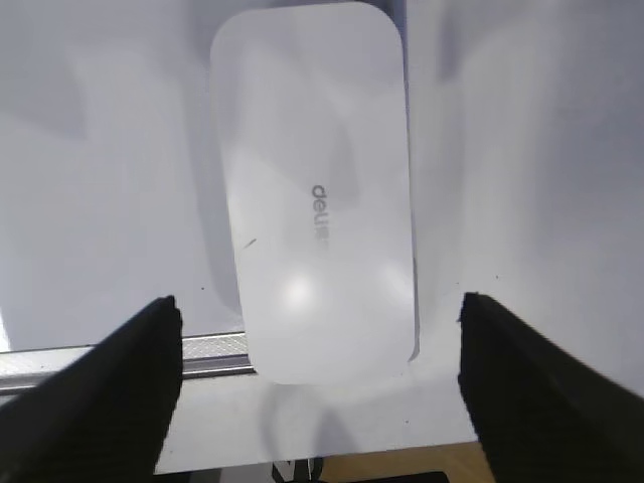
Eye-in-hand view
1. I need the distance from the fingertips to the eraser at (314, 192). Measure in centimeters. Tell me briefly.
Roughly 5.9 cm.
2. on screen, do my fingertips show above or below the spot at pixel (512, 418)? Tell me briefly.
In the image, the fingertips are above the spot at pixel (512, 418).
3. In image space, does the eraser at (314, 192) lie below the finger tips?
No.
